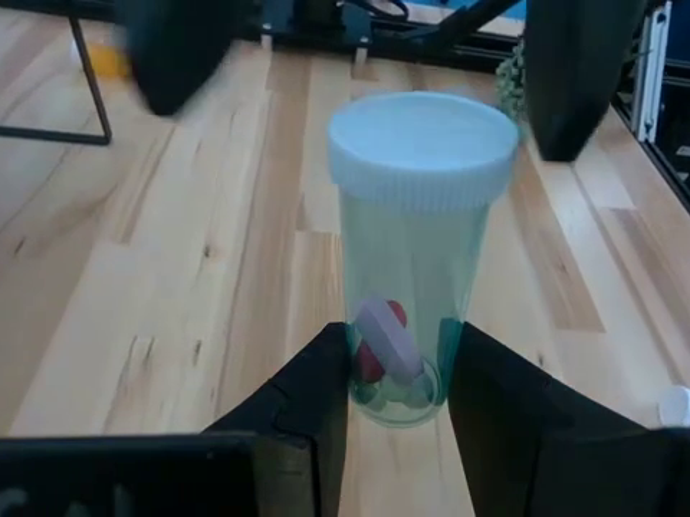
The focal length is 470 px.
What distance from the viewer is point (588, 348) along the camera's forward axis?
311mm

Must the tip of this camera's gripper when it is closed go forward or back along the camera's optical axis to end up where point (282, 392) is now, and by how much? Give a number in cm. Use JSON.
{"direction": "back", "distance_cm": 3.9}

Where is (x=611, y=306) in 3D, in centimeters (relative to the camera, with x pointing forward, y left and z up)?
(33.9, -19.6, -3.6)

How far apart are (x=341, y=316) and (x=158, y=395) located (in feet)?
0.380

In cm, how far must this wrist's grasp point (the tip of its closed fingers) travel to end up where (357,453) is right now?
15.8

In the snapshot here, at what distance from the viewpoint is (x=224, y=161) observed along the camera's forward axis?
386 mm

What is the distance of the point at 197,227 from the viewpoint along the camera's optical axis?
334 millimetres

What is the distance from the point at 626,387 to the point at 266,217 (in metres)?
0.271

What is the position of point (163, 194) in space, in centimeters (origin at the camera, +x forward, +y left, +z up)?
(35.1, 13.7, 4.8)

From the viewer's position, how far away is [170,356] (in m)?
0.265

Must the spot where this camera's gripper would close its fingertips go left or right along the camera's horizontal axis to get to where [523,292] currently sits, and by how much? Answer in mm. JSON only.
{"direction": "right", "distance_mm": 119}

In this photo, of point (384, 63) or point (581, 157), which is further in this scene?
point (384, 63)

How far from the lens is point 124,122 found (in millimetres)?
401

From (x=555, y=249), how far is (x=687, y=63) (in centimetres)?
46.7

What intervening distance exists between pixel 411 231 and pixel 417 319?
0.058 feet

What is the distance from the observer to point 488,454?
7.5 centimetres

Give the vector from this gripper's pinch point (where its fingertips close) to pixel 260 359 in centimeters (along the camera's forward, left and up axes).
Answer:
(16.3, 6.0, -3.9)

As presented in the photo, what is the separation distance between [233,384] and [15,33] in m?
0.454

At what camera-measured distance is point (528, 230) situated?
0.383 meters

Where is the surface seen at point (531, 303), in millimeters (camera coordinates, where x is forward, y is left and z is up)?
(330, -133, -32)

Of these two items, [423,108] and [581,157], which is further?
[581,157]

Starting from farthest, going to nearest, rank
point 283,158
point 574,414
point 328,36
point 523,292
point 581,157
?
point 328,36, point 581,157, point 283,158, point 523,292, point 574,414

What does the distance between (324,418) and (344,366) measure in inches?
0.80

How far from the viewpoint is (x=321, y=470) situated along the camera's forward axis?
2.56 inches

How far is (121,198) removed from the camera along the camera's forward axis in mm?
341

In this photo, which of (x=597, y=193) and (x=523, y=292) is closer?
(x=523, y=292)

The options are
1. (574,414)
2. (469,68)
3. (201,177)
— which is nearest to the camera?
(574,414)
